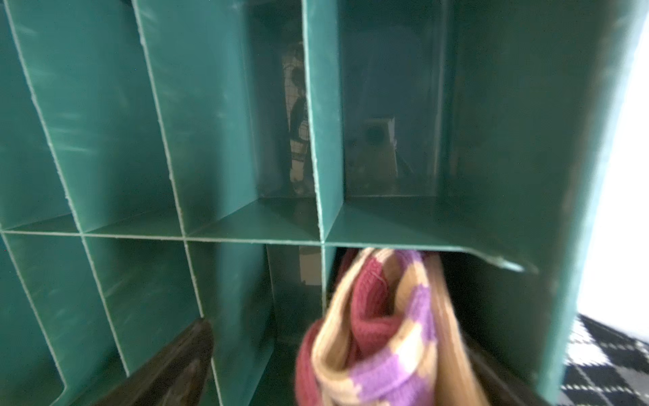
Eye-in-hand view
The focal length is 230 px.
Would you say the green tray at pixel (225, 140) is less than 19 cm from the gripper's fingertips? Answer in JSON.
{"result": true}
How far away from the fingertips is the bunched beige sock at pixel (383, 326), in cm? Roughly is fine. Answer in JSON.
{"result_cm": 3}
